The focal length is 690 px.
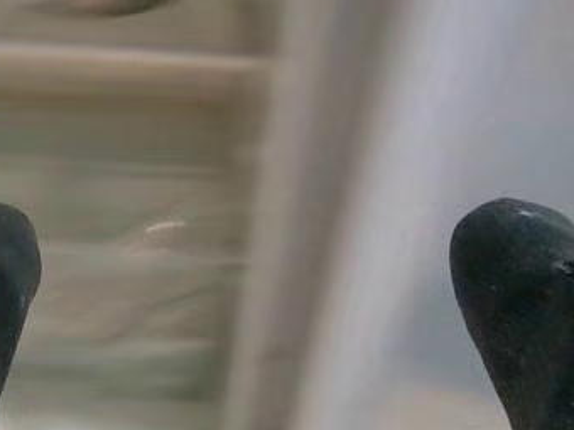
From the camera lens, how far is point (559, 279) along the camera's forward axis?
8.0 cm

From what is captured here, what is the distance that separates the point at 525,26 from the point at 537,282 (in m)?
0.209

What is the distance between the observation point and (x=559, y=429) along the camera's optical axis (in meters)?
0.079

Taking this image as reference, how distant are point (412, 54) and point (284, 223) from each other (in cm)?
11.5

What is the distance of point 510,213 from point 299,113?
0.232 metres

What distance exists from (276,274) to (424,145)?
0.122m

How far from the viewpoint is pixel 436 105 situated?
12.51 inches

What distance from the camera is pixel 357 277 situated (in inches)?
14.91

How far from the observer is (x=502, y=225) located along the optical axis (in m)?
0.095

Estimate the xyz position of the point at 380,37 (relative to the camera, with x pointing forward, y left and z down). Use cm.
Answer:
(29.2, -3.9, -7.4)

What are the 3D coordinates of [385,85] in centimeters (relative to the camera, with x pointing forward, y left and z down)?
(30.9, -4.3, -5.7)

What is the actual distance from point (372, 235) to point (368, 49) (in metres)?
0.105

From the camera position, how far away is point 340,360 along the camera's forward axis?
0.416 metres

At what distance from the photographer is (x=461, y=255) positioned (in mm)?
104

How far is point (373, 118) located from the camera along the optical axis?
1.053 ft

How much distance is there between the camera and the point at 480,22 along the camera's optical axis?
28.8cm

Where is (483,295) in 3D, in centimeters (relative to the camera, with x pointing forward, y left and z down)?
(9.6, -2.6, 1.1)
